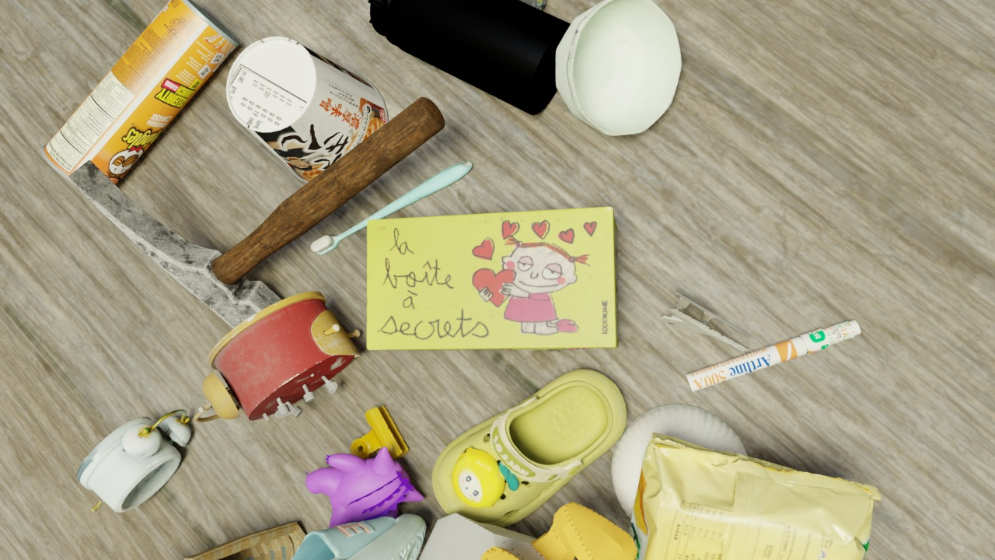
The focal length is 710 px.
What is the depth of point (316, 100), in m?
0.613
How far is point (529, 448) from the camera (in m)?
0.574
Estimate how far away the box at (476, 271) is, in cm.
63.7
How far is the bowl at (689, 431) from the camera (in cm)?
59.2
